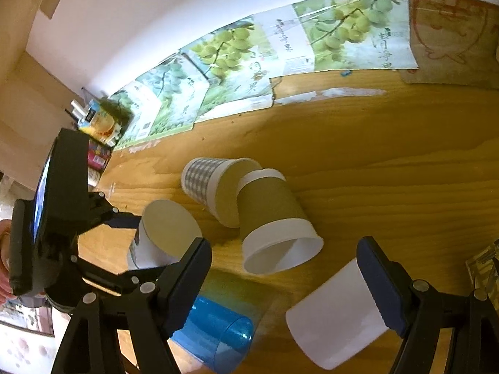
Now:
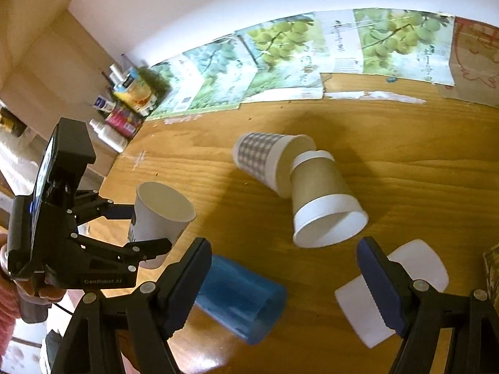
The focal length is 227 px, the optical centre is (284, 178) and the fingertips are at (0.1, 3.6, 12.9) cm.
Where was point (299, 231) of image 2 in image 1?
[247, 259]
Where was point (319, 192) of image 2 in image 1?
[265, 218]
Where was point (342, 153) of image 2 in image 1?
[297, 164]
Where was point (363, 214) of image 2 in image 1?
[316, 237]
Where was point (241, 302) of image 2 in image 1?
[206, 329]
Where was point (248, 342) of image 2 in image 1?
[217, 371]
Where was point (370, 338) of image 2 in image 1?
[331, 361]
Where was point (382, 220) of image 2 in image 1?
[345, 236]
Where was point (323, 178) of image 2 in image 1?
[268, 201]
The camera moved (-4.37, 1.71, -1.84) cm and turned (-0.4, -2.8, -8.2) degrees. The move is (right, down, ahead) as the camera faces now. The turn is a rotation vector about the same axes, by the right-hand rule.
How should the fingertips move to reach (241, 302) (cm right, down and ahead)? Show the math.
Same point in image 1: (206, 329)
Lens distortion: too large to triangulate
Depth: about 17.6 cm
Right of the camera: about -3.9 cm
Down from the camera: about 10.9 cm
Offset = (right, down, depth) - fingertips = (-3.9, 10.9, 17.6) - (0.1, 3.6, 12.9) = (-4.0, 7.3, 4.7) cm
If I closed now, would that point be between the fingertips? no
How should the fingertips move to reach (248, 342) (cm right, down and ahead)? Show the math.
Same point in image 1: (217, 371)
Lens distortion: too large to triangulate
Depth: about 16.5 cm
Right of the camera: about -3.3 cm
Down from the camera: about 14.9 cm
Offset = (right, down, depth) - fingertips = (-3.3, 14.9, 16.5) - (0.1, 3.6, 12.9) = (-3.4, 11.3, 3.6) cm
If I closed now, would that point be between the fingertips? no
